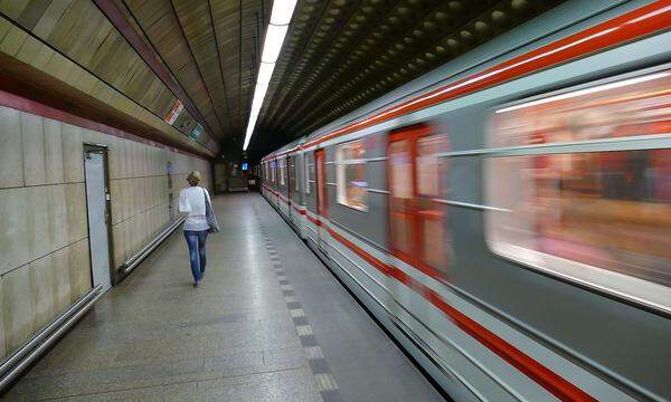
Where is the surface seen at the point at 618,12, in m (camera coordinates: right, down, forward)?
(0.97, -0.64, 1.60)

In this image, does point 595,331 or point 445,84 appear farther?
point 445,84

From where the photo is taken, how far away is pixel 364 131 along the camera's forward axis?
4.77 metres

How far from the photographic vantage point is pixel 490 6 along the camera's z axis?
18.9ft

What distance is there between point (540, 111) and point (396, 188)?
77.3 inches

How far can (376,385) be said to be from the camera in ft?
11.2

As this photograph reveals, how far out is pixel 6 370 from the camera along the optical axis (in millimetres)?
3430

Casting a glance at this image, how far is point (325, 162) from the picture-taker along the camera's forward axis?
6988 millimetres

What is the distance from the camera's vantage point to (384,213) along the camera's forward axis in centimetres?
419

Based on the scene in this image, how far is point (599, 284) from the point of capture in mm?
1680

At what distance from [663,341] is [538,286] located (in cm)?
60

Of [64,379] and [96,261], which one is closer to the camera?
[64,379]

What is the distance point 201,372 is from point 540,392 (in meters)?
2.68

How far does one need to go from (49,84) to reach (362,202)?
321 cm

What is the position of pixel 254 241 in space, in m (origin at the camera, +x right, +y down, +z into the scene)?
(-1.83, 0.92, 10.55)

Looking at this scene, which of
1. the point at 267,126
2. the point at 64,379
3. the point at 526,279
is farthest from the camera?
the point at 267,126

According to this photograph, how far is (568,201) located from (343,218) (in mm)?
4125

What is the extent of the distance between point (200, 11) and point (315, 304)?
166 inches

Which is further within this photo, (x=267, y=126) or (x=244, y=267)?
(x=267, y=126)

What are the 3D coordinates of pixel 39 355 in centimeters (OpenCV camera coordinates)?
(-257, 135, 407)

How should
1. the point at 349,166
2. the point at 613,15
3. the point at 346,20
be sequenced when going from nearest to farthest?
1. the point at 613,15
2. the point at 349,166
3. the point at 346,20

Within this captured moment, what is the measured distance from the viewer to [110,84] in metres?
5.75

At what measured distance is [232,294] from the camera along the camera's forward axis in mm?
6148
